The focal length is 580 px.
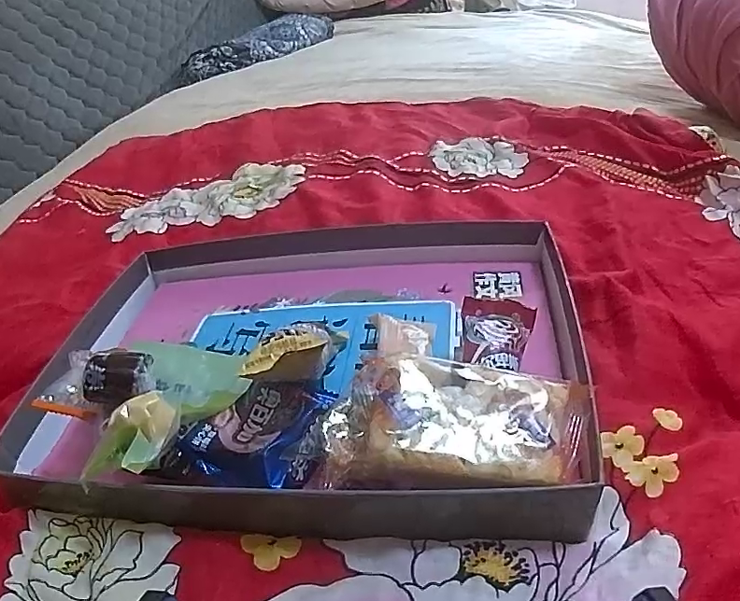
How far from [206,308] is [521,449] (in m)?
0.262

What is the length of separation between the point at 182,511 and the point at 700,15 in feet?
2.597

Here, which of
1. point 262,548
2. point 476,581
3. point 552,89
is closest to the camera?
point 476,581

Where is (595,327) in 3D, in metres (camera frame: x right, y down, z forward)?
(0.130, 0.012, 0.315)

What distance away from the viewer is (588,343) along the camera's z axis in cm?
30.5

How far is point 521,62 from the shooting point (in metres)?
0.942

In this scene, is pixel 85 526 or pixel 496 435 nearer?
pixel 496 435

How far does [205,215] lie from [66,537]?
34.9 cm

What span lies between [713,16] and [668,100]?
192 millimetres

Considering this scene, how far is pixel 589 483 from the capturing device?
202mm

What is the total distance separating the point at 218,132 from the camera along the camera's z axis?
0.720 metres

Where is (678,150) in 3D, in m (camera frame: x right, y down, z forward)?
(0.281, -0.156, 0.474)

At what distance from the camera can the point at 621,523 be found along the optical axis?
0.674 ft

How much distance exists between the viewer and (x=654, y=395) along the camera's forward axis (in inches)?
10.51

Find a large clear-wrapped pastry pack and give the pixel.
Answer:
[464, 426]

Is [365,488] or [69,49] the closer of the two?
[365,488]

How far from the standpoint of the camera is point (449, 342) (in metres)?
0.320

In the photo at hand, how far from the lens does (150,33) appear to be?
3.942ft

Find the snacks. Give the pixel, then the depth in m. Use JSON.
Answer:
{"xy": [268, 417], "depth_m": 0.255}

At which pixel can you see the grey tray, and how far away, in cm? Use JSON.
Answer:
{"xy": [324, 510], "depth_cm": 21.0}
